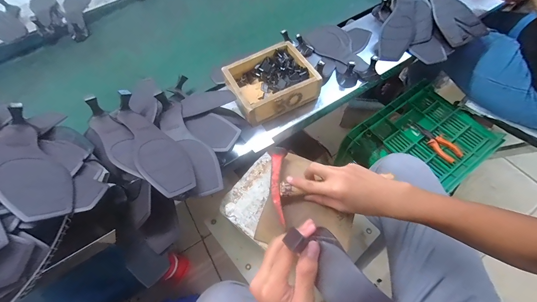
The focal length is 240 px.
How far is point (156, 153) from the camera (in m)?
0.413
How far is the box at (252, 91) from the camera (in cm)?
54.9
